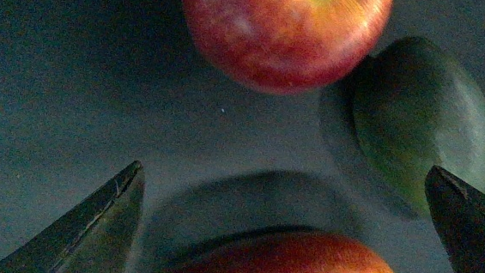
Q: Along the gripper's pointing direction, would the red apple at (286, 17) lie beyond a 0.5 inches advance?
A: yes
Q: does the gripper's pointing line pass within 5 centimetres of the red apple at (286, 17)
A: yes
